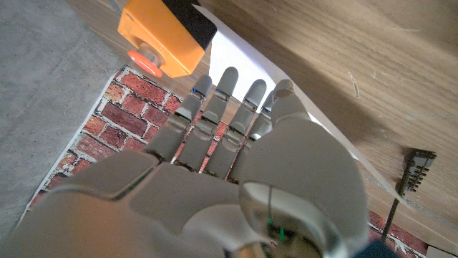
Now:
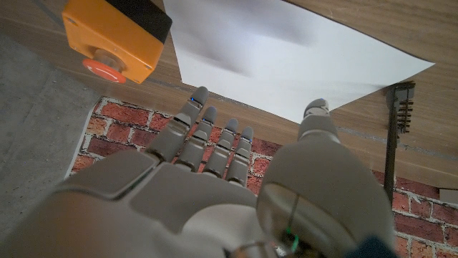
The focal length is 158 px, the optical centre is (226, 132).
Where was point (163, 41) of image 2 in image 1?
[205, 49]
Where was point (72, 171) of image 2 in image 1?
[83, 129]
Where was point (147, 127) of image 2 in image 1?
[161, 106]
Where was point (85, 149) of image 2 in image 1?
[99, 111]
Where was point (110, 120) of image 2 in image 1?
[128, 90]
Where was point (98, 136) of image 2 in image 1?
[113, 102]
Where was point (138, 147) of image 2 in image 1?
[149, 123]
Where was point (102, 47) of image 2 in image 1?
[149, 42]
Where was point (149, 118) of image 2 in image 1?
[165, 98]
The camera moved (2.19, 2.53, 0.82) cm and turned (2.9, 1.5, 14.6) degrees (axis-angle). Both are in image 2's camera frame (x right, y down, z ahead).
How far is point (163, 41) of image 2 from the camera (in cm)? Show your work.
In image 1: (205, 49)
Lens distortion: small, but non-square pixels can throw off triangulation
Depth by eye: about 18.7 cm
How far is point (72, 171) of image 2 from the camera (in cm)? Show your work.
In image 1: (83, 129)
Lens distortion: small
With the camera's turn undone = (83, 129) rotated by (-2.9, -1.5, -14.6) degrees = (79, 175)
Disparity in x = 79 - 72 = 7 px, too small to triangulate
Depth by eye: about 56.2 cm
